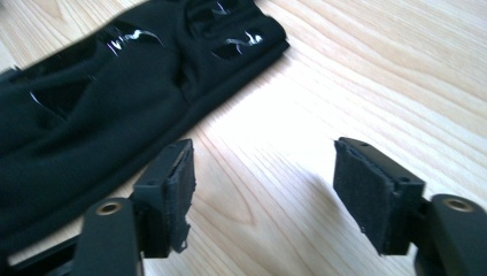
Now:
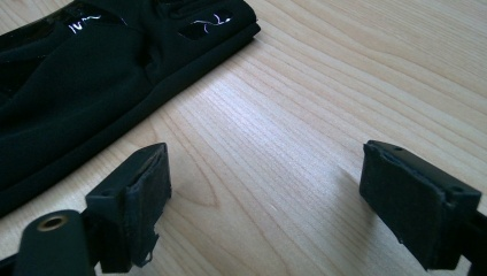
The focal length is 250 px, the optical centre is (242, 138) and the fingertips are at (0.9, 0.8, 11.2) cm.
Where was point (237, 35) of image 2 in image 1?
[267, 53]
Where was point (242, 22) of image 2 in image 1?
[273, 41]
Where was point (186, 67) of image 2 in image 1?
[219, 85]
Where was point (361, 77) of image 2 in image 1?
[389, 96]
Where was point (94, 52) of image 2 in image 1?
[134, 73]
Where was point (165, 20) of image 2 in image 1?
[199, 39]
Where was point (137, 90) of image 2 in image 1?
[175, 109]
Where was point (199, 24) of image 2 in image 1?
[232, 44]
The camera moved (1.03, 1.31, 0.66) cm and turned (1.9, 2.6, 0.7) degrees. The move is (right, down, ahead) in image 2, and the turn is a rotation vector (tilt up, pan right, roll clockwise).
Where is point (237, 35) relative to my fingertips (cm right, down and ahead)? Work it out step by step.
Match in image 1: (267, 53)
Lens distortion: small
With the camera's turn undone = (267, 53) rotated by (-1.9, -2.6, -0.7) degrees = (254, 62)
Disparity in y = 62 - 35 = 27 px
Pixels from centre = 62 - 138 = -76 px
Depth = (focal length × move down - pixels from centre × move ahead) / disparity = (250 × 1.31 - (-76) × 0.66) / 27 = (327.5 - (-50.16)) / 27 = 377.66 / 27 = 14.0 cm
Right of the camera = (x - centre x) × depth / focal length = (237 - 242) × 14.0 / 250 = -0.3 cm
Down from the camera = (y - centre y) × depth / focal length = (35 - 138) × 14.0 / 250 = -5.8 cm
From the fingertips = (right, down, depth) - fingertips = (-0.3, -5.8, 14.0) - (0.9, 0.8, 11.2) = (-1.2, -6.6, 2.8) cm
Between the fingers? no
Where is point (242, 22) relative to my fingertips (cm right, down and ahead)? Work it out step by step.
Match in image 1: (273, 41)
Lens distortion: small
With the camera's turn undone = (273, 41) rotated by (-1.9, -2.6, -0.7) degrees = (260, 51)
Disparity in y = 51 - 22 = 29 px
Pixels from centre = 51 - 138 = -87 px
Depth = (focal length × move down - pixels from centre × move ahead) / disparity = (250 × 1.31 - (-87) × 0.66) / 29 = (327.5 - (-57.42)) / 29 = 384.92 / 29 = 13.3 cm
Right of the camera = (x - centre x) × depth / focal length = (242 - 242) × 13.3 / 250 = 0.0 cm
Down from the camera = (y - centre y) × depth / focal length = (22 - 138) × 13.3 / 250 = -6.2 cm
From the fingertips = (right, down, depth) - fingertips = (0.0, -6.2, 13.3) - (0.9, 0.8, 11.2) = (-0.9, -7.0, 2.1) cm
Between the fingers? no
